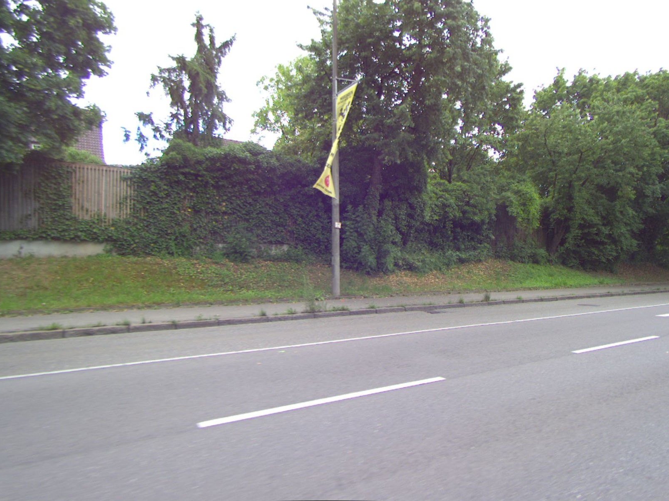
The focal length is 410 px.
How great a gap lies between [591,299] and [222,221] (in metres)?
14.1

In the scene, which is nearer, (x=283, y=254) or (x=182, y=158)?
(x=182, y=158)

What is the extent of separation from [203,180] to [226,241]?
2.31 m

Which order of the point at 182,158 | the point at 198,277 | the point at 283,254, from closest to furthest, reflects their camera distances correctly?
the point at 198,277 → the point at 182,158 → the point at 283,254

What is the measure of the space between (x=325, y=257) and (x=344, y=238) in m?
1.14

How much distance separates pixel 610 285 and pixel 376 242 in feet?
44.1

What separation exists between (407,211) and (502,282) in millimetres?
5664

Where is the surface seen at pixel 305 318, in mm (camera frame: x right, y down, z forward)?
(-747, 1656, 10371)

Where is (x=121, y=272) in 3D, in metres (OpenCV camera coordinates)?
(-6.52, 0.64, 12.53)

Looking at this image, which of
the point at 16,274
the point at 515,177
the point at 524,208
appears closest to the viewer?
the point at 16,274

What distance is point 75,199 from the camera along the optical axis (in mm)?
13270

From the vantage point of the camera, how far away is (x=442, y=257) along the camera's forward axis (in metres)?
20.4

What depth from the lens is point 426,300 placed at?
13.4 meters

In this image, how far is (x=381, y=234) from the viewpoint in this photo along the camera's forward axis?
17.5 m

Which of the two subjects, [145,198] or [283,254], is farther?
[283,254]

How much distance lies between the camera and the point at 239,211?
16017 mm

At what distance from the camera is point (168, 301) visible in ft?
37.2

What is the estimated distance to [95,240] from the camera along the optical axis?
13.6 meters

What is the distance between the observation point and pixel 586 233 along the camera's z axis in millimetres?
25385

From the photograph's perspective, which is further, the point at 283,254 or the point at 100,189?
the point at 283,254

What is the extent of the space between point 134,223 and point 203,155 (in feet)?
10.9

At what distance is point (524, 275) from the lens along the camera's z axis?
22186 millimetres

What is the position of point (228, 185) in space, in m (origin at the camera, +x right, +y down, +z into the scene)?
(-4.08, -2.40, 15.80)
